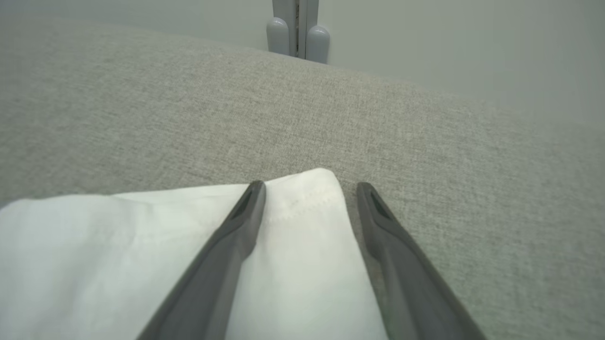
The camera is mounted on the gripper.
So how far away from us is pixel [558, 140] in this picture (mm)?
Approximately 126 millimeters
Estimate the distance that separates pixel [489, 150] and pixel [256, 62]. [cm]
Approximately 14.6 centimeters
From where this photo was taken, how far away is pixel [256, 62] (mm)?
Approximately 154 millimeters
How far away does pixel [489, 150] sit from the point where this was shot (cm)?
Approximately 11.9 centimeters
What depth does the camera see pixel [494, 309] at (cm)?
Approximately 7.8 centimeters
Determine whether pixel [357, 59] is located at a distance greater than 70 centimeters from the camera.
No
